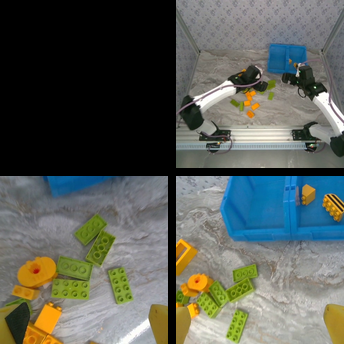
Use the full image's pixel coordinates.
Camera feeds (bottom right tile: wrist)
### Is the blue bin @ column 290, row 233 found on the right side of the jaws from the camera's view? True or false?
true

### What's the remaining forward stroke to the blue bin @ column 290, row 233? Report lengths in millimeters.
217 millimeters

